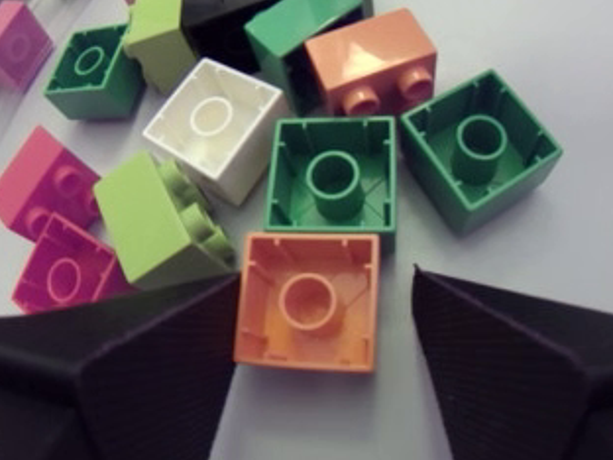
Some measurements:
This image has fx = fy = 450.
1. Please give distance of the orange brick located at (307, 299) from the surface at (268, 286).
0.4 in
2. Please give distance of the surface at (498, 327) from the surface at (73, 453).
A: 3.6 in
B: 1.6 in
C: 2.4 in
C
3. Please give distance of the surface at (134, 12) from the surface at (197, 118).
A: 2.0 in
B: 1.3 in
A
